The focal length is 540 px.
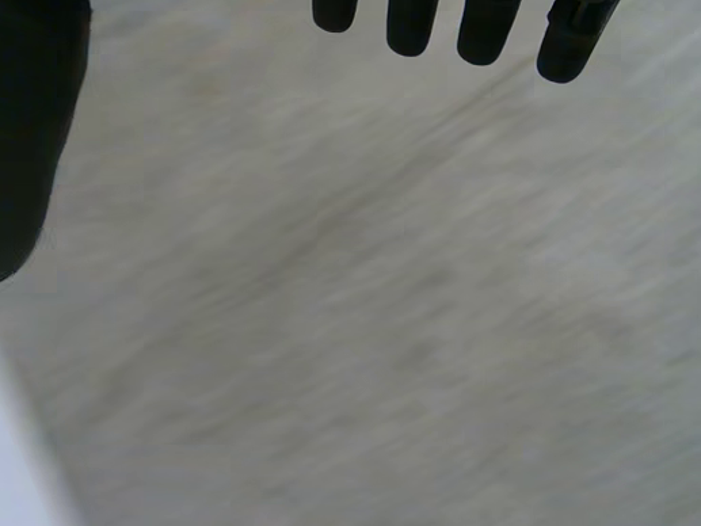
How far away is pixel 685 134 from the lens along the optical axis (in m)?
0.659

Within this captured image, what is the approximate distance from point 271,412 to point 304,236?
0.205m

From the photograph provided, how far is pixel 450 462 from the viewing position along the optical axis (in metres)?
0.538

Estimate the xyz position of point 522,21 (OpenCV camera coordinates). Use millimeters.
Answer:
(236, -333, 738)

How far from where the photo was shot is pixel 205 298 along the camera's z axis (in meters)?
0.614

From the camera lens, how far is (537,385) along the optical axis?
56.0 cm

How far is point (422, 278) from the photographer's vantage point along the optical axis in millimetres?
609

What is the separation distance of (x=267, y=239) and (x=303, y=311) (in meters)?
0.101

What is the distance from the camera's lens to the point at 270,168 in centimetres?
67.5

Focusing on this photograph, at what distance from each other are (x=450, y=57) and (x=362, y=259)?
0.316 m

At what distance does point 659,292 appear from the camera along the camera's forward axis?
58.9cm

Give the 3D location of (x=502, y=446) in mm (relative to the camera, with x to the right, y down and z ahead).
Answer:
(148, 180, 541)

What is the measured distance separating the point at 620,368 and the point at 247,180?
46.8 cm

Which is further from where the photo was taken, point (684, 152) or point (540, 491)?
point (684, 152)

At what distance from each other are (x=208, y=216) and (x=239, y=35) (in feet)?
0.967

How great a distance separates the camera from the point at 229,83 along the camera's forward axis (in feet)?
2.394

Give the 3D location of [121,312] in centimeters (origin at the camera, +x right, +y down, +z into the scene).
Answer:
(-27.0, 5.8, 61.4)

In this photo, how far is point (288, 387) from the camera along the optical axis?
1.879ft

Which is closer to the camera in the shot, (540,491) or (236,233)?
(540,491)

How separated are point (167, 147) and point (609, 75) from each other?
583 mm
